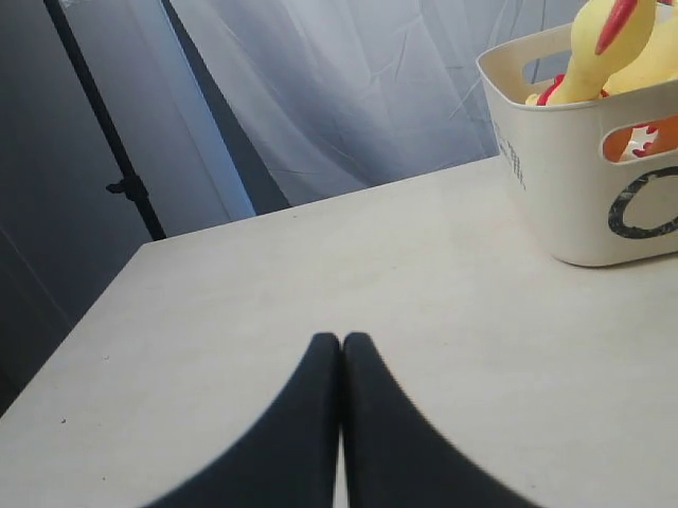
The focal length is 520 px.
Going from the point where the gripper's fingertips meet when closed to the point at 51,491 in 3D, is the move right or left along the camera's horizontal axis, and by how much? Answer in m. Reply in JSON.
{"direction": "left", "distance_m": 0.212}

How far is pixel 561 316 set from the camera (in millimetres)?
385

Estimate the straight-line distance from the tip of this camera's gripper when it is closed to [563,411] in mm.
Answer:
252

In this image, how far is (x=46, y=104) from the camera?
0.98 meters

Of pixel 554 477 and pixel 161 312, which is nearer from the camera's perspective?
pixel 554 477

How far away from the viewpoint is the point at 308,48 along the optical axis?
797mm

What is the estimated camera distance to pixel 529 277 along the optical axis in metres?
0.44

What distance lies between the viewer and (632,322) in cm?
36.2

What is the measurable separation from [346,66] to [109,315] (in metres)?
0.49

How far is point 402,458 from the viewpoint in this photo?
70 mm

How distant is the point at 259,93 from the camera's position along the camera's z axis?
884 mm

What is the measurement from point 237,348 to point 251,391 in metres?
0.06

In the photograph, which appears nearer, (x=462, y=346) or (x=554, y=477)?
(x=554, y=477)

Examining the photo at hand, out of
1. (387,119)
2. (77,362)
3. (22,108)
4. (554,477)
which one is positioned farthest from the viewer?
(22,108)

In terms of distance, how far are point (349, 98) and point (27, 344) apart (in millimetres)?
1040

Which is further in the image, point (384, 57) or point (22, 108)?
point (22, 108)

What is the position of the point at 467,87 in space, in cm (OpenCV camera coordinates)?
(19.4, -21.4, 78.0)

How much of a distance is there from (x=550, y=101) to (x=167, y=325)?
0.42m

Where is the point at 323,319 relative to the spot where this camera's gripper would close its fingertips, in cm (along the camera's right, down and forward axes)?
(-1.4, 4.8, 35.2)

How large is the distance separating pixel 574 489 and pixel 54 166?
3.514ft

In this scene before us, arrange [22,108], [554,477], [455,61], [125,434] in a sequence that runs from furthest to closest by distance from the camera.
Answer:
[22,108] → [455,61] → [125,434] → [554,477]

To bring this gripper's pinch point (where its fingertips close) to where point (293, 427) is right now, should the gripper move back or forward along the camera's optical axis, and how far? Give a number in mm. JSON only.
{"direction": "back", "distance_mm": 42}

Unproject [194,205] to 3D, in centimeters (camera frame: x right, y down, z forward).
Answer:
(-29.7, -5.2, 108.4)

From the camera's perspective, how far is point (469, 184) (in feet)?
2.02

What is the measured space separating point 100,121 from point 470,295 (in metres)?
0.64

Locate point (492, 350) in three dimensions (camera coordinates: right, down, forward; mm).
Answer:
(111, 87, 377)

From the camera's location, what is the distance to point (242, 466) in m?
0.07
